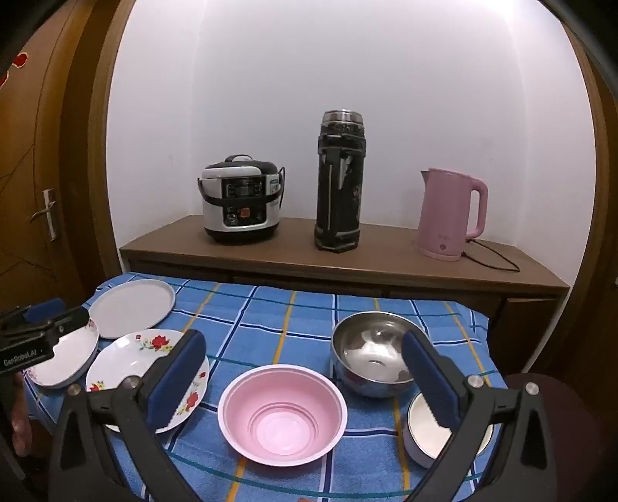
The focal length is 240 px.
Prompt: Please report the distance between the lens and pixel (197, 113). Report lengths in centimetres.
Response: The z-distance from the camera to pixel (197, 113) is 74.1 centimeters.

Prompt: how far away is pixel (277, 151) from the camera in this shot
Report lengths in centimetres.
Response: Pixel (277, 151) appears at a camera distance of 77.5 centimeters.

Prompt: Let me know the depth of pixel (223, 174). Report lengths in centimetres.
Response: Pixel (223, 174) appears at a camera distance of 50.5 centimeters.

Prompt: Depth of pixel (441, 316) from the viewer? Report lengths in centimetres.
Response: Seen from the camera, pixel (441, 316) lies at a depth of 39.0 centimeters.

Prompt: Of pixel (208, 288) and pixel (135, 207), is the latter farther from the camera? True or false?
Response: true

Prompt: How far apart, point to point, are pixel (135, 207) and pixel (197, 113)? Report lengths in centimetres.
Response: In the real scene, pixel (135, 207) and pixel (197, 113) are separated by 46.2 centimeters, point to point.

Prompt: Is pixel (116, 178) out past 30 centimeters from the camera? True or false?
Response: true

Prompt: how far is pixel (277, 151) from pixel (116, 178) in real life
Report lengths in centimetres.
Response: The distance of pixel (116, 178) from pixel (277, 151) is about 55.0 centimeters.

